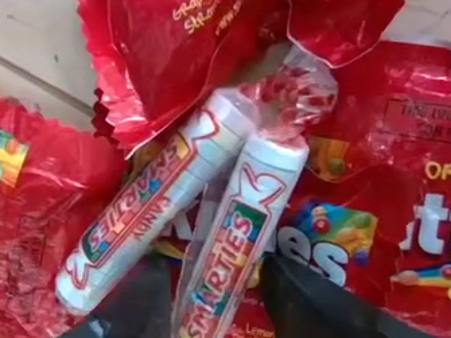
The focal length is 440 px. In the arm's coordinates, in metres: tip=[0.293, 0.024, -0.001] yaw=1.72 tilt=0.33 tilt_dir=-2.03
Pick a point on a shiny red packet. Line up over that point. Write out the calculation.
Shiny red packet: at (11, 187)
Spot straight below the gripper: (232, 281)
Offset right in the image ≈ -0.050 m
Offset up in the image ≈ 0.023 m
Image right, in the arm's axes = (cos(yaw), sin(yaw)) = (cos(1.72), sin(1.72)) = (-0.149, 0.989)
Image up, in the arm's axes = (-sin(yaw), cos(yaw)) = (-0.989, -0.149)
Move = offset right * image right + offset up * image up = -0.050 * (-0.149, 0.989) + 0.023 * (-0.989, -0.149) = (-0.015, -0.053) m
Goal = tip + move = (0.293, 0.024) + (-0.015, -0.053) = (0.278, -0.029) m
Length of the move = sqrt((-0.015)^2 + (-0.053)^2) = 0.055 m
Lined up before the move (within 0.02 m)? 0.055 >= 0.02, so no
